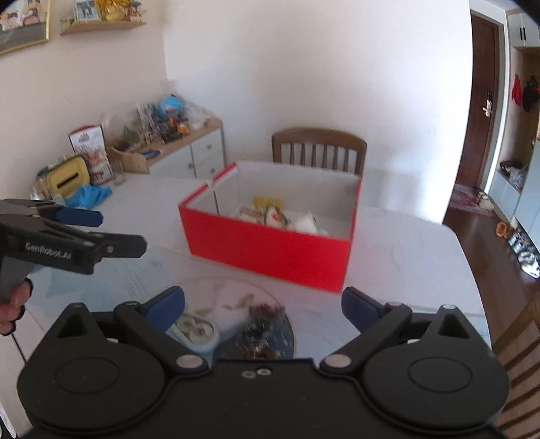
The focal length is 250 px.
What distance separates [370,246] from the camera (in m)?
0.458

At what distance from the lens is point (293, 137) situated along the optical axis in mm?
1131

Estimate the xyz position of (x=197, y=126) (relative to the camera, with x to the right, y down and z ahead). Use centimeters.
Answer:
(-36.0, -54.7, 121.6)

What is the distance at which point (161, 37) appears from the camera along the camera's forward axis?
1039mm

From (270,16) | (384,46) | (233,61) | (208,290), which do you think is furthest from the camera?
(233,61)

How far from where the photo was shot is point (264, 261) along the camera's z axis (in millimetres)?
384

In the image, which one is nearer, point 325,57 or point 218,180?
point 218,180

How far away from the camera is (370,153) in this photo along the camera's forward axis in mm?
1128

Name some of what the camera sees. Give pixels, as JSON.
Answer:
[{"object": "round glass plate", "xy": [236, 304]}]

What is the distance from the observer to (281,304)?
0.364 metres

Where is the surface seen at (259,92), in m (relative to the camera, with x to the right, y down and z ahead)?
(-0.031, -0.695, 1.130)

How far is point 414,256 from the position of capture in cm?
42.2

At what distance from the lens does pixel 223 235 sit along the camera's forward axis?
38.5 centimetres

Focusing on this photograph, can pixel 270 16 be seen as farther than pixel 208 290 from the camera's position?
Yes

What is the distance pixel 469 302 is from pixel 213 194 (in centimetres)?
53.2

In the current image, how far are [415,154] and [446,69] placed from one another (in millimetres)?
480

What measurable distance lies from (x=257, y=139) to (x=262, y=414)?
1.354m

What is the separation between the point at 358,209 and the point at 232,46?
106.9 centimetres
